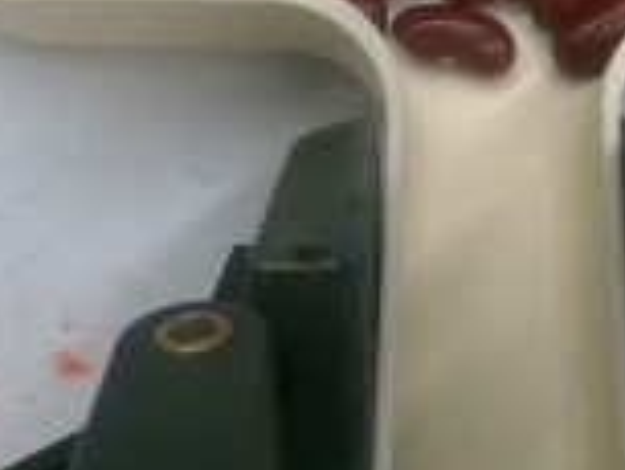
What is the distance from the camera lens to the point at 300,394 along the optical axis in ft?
0.235

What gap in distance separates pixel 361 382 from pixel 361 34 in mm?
37

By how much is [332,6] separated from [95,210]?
4.6cm

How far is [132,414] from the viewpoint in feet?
0.200

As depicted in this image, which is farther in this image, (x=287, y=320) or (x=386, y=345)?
(x=386, y=345)

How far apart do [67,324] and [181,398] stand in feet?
0.194

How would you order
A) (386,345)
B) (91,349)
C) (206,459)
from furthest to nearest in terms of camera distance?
1. (91,349)
2. (386,345)
3. (206,459)

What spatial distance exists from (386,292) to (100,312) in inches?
1.63

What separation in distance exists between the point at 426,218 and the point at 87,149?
47 millimetres

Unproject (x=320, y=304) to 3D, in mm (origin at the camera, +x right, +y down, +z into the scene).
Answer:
(1, 5, 70)

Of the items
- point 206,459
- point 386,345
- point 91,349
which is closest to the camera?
point 206,459

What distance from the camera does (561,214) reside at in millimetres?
100

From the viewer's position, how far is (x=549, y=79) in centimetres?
10.4

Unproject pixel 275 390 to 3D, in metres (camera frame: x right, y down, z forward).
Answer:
(-0.003, 0.012, 0.069)

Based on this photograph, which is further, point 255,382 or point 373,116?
point 373,116

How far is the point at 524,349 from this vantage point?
0.097 meters

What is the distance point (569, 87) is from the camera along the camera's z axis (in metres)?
0.103

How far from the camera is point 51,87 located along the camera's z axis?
124 millimetres

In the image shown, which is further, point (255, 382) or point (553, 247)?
point (553, 247)

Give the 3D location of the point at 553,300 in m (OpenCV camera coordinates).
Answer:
(0.028, 0.007, 0.099)

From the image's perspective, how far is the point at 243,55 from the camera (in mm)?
119

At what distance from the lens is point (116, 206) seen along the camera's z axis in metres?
0.120

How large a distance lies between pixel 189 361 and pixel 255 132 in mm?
58
